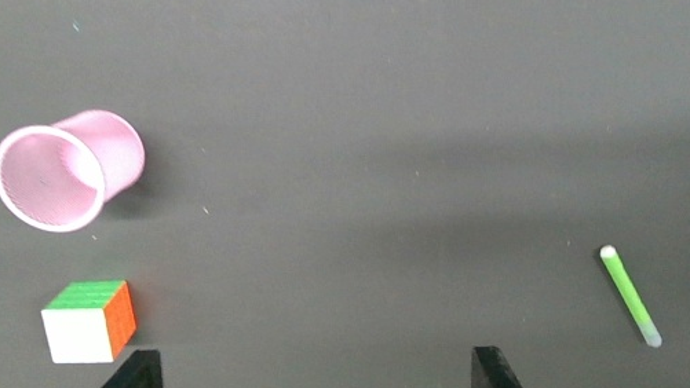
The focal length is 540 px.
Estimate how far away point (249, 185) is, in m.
0.534
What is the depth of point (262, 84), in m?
0.504
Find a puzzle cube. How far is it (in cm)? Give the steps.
Position in the image: (88, 319)
Opposite edges: (87, 281), (91, 362)
Apparent size = sqrt((91 - 87)^2 + (362 - 281)^2) = 81 px
Real size ≈ 8.4 cm
Distance = focal length * real size / apparent size = 540 * 8.4 / 81 = 56.0 cm
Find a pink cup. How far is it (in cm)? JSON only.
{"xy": [65, 168], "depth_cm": 51.5}
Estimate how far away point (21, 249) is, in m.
0.558
